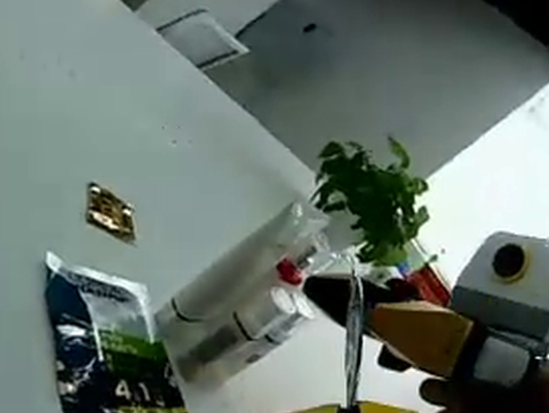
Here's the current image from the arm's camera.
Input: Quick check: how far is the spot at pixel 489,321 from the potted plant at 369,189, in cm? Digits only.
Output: 88
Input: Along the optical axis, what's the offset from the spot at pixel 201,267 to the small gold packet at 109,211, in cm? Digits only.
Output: -9
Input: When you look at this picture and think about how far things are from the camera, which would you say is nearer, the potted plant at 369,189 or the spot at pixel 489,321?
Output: spot at pixel 489,321
